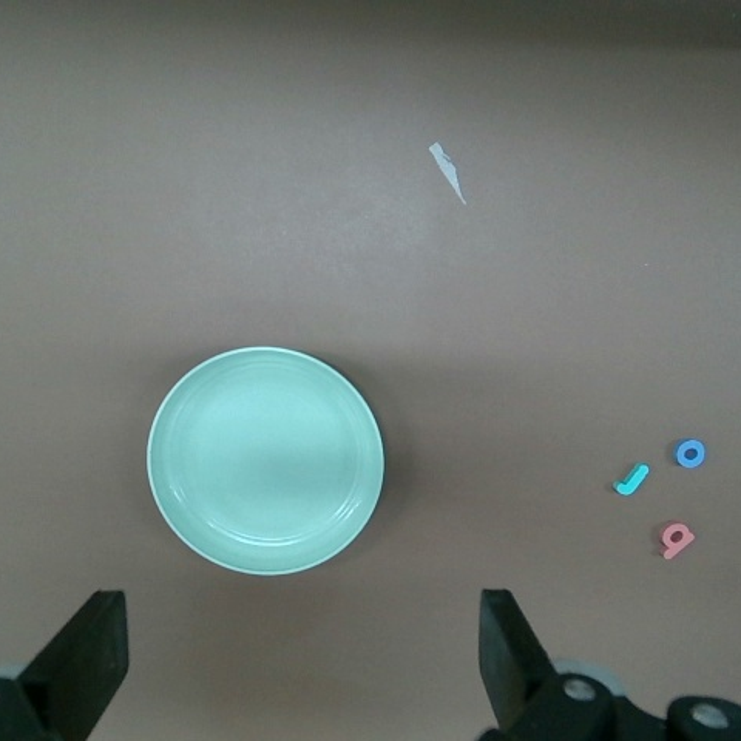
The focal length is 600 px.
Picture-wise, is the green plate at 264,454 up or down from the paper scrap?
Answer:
down
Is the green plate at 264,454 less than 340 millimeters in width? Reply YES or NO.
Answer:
YES.
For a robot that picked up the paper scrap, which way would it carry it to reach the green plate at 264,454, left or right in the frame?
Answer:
left
